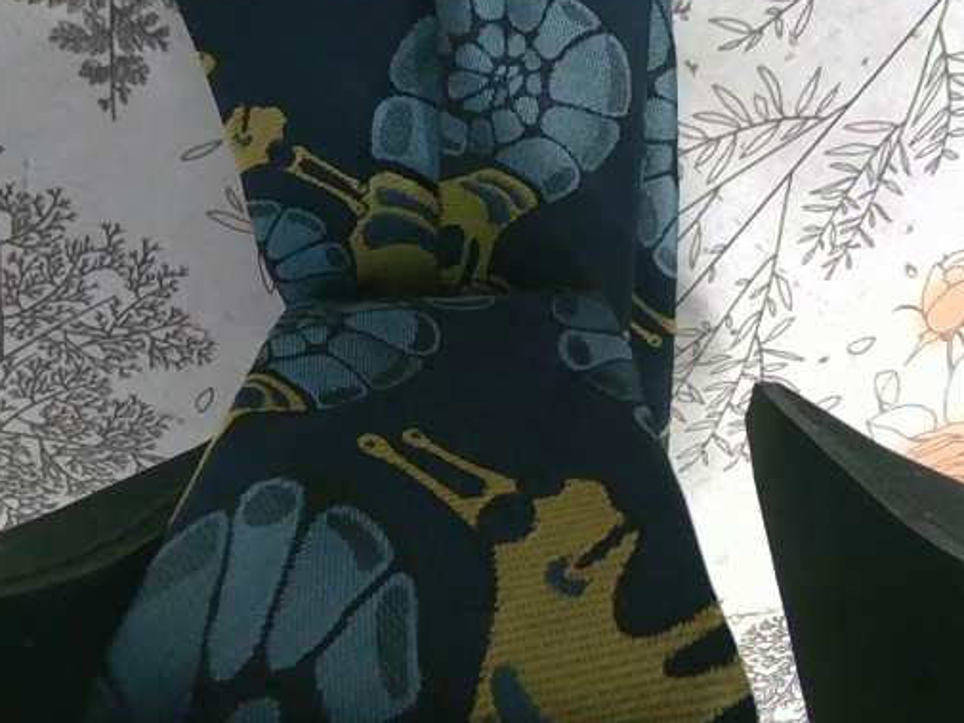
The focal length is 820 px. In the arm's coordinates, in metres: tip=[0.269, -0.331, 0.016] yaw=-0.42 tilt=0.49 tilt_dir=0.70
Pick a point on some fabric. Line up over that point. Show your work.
Fabric: pixel (428, 575)
Spot straight below the gripper: (536, 364)
Gap right in the image ≈ -0.025 m
Gap up in the image ≈ 0.026 m, ignoring height (the point only appears below the landing spot because of the viewpoint)
Image right, in the arm's axes = (cos(yaw), sin(yaw)) = (cos(-0.42), sin(-0.42)) = (0.913, -0.408)
Image up, in the arm's axes = (-sin(yaw), cos(yaw)) = (0.408, 0.913)
Move = gap right · image right + gap up · image up = -0.025 · (0.913, -0.408) + 0.026 · (0.408, 0.913) = (-0.012, 0.034) m
Goal = tip + move = (0.269, -0.331) + (-0.012, 0.034) = (0.257, -0.297) m
Length of the move = √((-0.012)² + 0.034²) = 0.036 m
Lined up before moving (within 0.02 m)? 0.036 ≥ 0.02, so no
